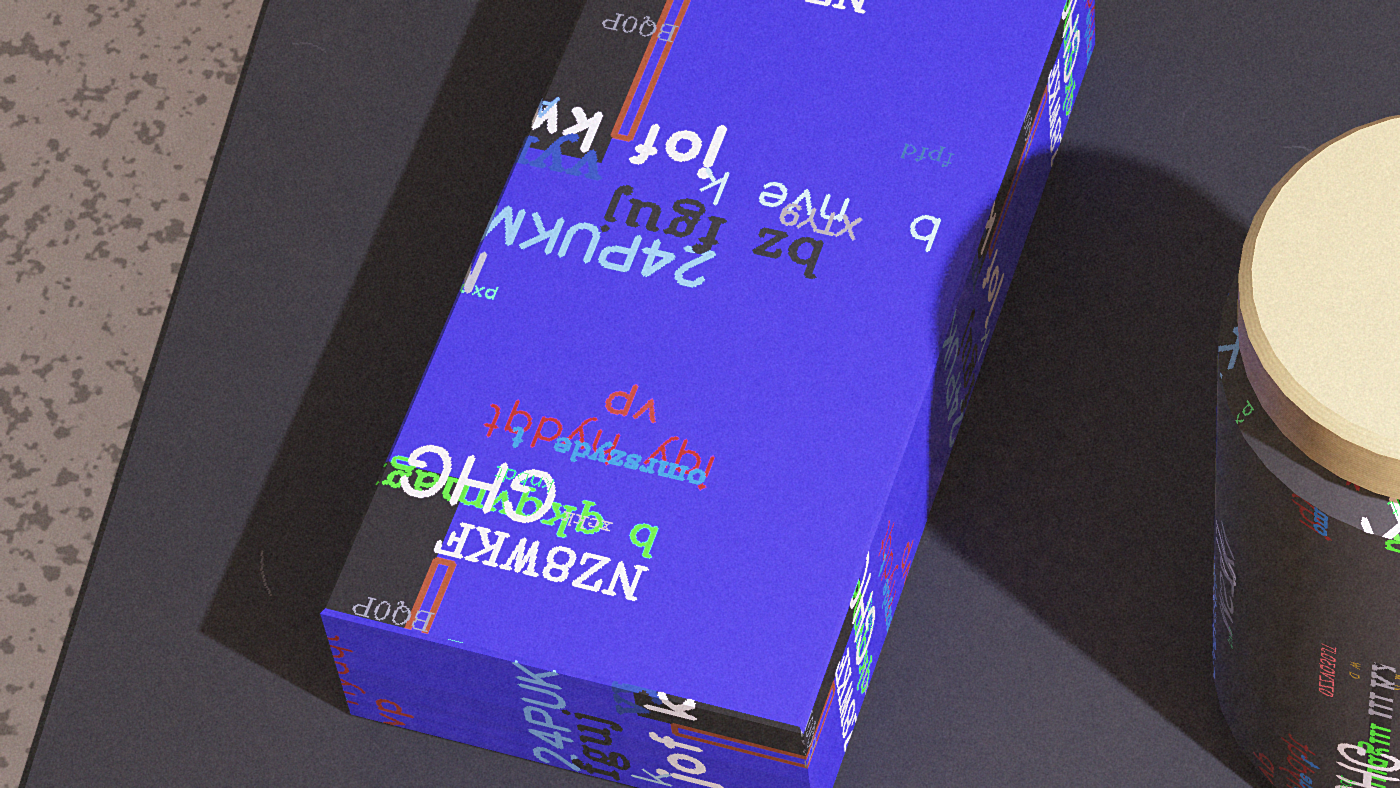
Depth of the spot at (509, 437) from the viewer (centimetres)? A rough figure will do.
79cm

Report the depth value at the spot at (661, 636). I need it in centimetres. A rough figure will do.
76cm

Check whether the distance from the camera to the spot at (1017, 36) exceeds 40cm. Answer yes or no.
yes

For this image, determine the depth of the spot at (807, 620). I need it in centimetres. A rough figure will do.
76cm

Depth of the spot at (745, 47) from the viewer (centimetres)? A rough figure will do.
83cm

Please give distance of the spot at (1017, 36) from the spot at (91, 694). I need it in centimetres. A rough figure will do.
21cm

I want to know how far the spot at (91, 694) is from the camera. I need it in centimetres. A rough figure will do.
81cm

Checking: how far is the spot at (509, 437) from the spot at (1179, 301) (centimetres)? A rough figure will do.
13cm

